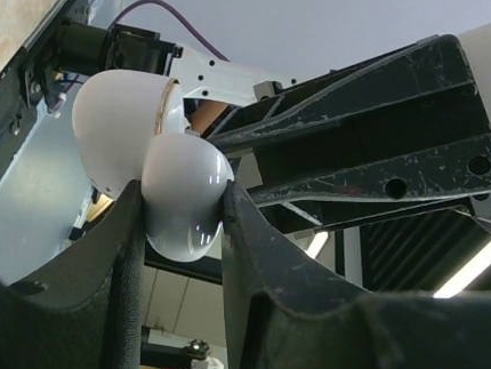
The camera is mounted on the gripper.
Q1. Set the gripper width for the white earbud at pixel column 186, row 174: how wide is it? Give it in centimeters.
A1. 2.2

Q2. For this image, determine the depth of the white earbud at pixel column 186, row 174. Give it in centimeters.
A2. 12.2

